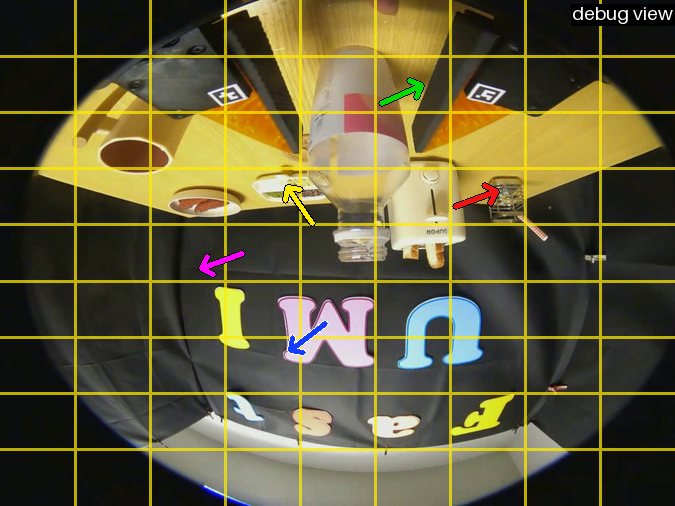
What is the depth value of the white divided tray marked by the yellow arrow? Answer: I'd estimate 44.8 centimetres.
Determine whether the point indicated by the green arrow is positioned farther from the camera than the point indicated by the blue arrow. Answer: No.
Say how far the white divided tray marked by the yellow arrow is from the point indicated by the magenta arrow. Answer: roughly 70.5 centimetres
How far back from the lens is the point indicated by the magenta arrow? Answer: 88.8 centimetres, roughly.
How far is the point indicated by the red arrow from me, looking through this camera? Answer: Somewhere near 38.3 centimetres.
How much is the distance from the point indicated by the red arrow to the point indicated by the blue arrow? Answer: They're about 85.3 centimetres apart.
